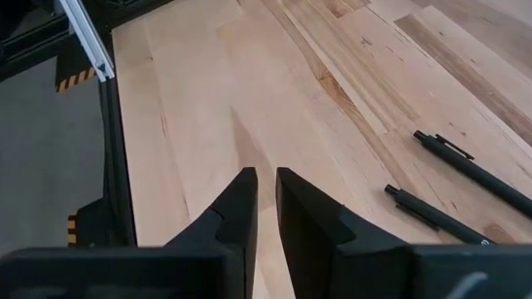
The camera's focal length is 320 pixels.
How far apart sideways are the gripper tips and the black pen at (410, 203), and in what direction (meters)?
The TCP must translate sideways to align with the black pen at (410, 203), by 0.111m right.
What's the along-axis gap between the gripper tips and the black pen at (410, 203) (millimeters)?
The approach depth from the fingertips to the black pen at (410, 203) is about 94mm.
